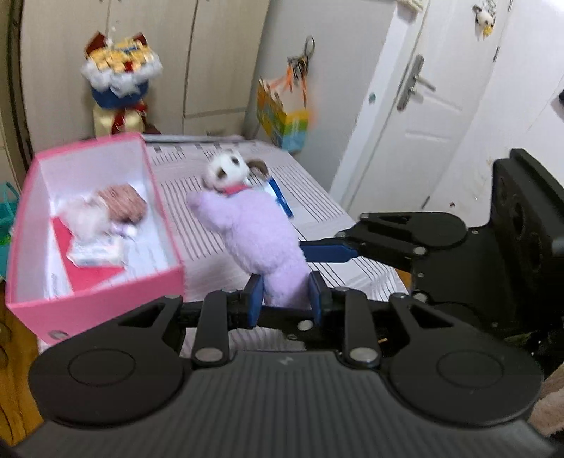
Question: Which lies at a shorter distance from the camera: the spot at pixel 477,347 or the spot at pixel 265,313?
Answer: The spot at pixel 477,347

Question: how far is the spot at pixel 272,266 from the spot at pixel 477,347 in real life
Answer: 11.7 centimeters

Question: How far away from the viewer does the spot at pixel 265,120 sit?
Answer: 102.5 centimeters

